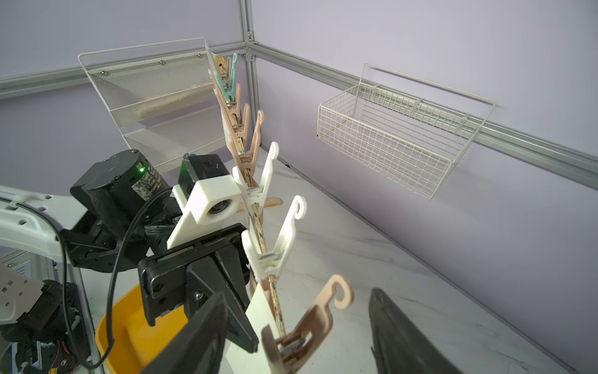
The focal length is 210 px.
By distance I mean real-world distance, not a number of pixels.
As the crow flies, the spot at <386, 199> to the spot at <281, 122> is 48.2 cm.
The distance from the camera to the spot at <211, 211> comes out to 15.7 cm.
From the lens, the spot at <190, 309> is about 18.6 cm away.
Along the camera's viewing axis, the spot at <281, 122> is 84.7 cm out.
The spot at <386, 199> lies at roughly 63.7 cm from the camera.
